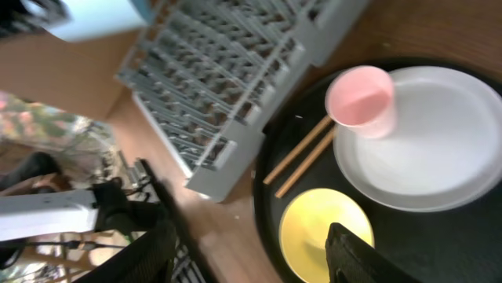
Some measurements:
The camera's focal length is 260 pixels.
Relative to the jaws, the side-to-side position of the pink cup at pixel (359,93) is 14 centimeters to the right.
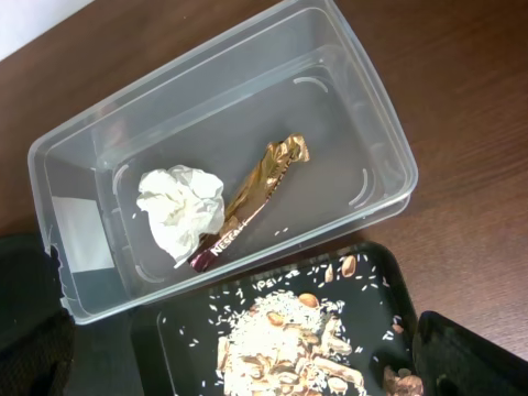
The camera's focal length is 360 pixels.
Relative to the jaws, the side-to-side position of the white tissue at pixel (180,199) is 6 centimeters to the left.
